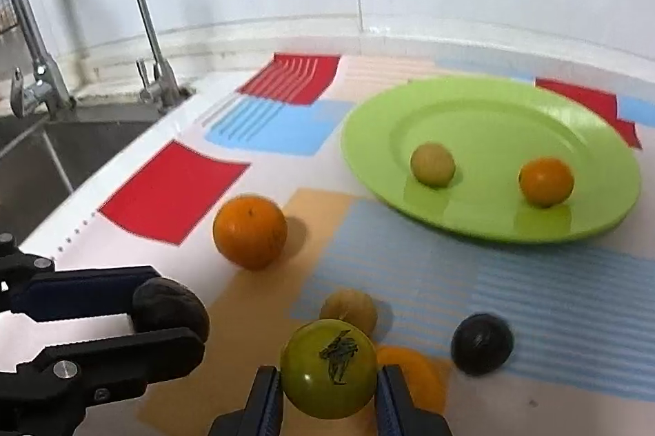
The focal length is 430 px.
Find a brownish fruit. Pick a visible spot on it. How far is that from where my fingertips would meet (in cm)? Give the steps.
Where the fingertips would meet: pixel (332, 380), depth ≈ 12.9 cm
Brownish fruit: pixel (347, 307), depth ≈ 17.9 cm
Ahead = object depth - fingertip depth = 17.9 - 12.9 = 5.0 cm
Right of the fingertips ≈ 0.7 cm
Down from the fingertips ≈ -1.8 cm
Distance = √(ahead² + right² + down²) = √(5.0² + 0.7² + (-1.8)²) = 5.4 cm
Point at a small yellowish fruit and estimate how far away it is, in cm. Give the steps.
Location: (431, 164)
Edge pixels: (410, 157), (455, 172)
Span in pixels = √((455 - 410)² + (172 - 157)²) = 47 px
Actual span ≈ 2.9 cm
Distance = focal length × actual span / span in pixels = 430 × 2.9 / 47 = 26.5 cm
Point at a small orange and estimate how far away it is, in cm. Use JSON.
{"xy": [545, 180], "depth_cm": 22.1}
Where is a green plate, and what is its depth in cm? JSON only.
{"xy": [605, 149], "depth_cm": 25.9}
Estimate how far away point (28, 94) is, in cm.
48.4
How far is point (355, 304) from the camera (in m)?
0.180
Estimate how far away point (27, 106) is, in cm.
49.2
